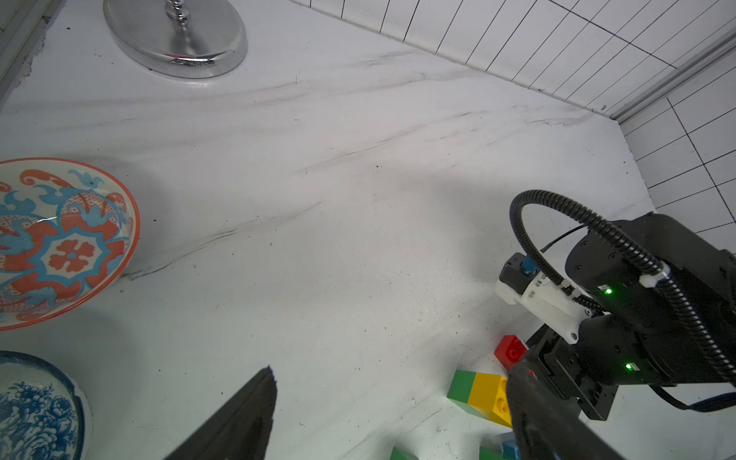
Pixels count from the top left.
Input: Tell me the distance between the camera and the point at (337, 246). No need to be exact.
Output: Somewhere near 310 mm.
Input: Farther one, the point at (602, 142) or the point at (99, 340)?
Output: The point at (602, 142), I'd say.
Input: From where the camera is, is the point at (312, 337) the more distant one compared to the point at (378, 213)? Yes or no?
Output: No
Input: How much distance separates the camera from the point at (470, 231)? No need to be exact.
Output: Close to 391 mm.
